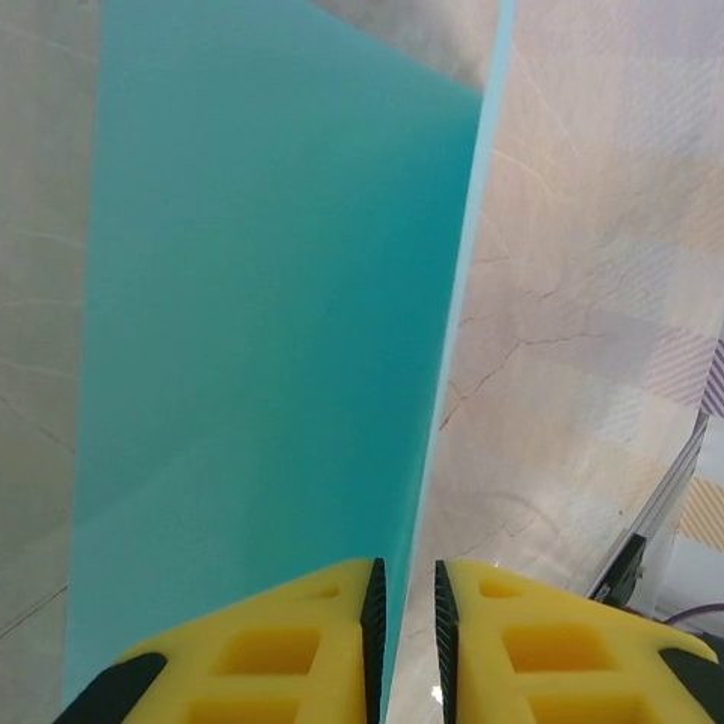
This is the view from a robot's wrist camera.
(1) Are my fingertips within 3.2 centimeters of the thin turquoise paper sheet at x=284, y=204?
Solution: No
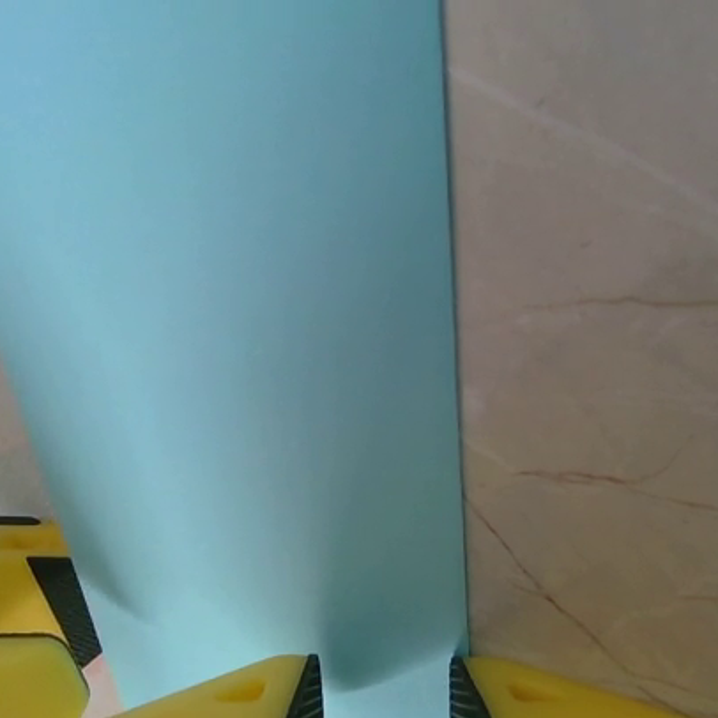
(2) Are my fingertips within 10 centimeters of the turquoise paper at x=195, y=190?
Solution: Yes
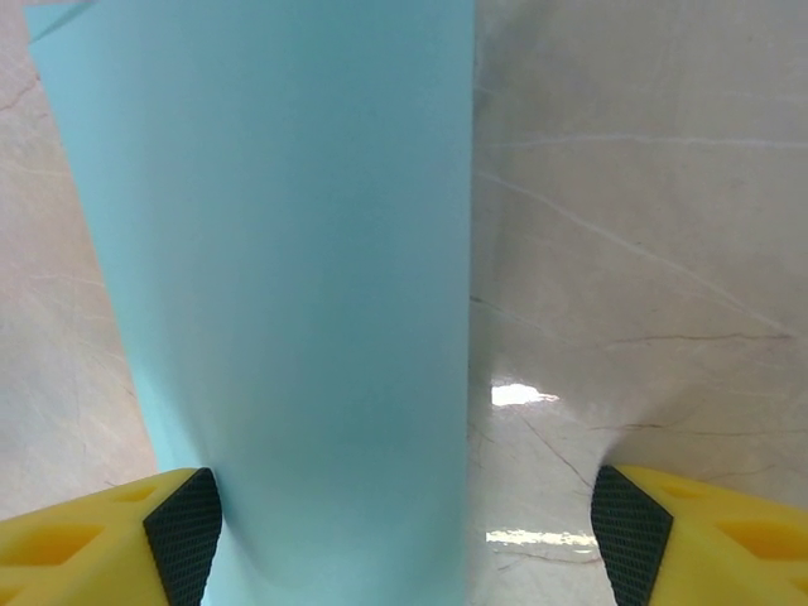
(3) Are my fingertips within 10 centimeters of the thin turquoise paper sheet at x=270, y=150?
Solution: Yes
